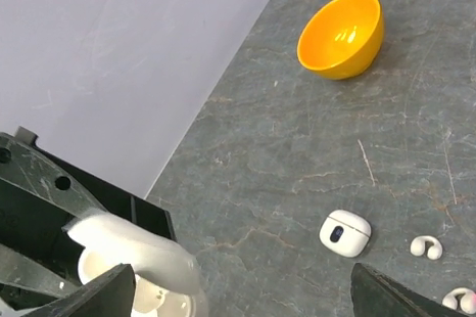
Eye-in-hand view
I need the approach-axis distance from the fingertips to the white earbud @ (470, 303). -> ~7.7 centimetres
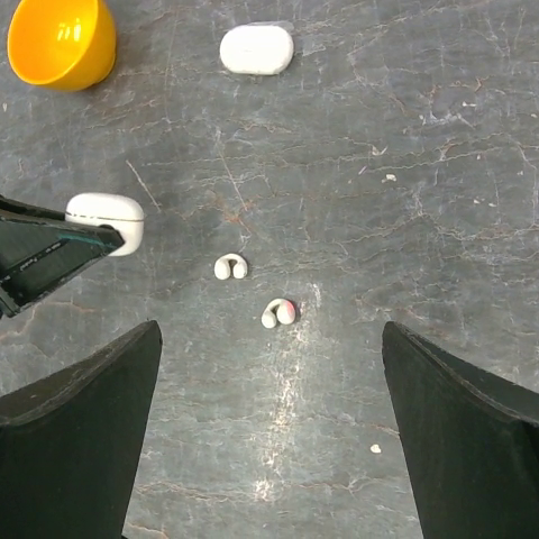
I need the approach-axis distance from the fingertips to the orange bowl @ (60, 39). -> ~38.8 centimetres
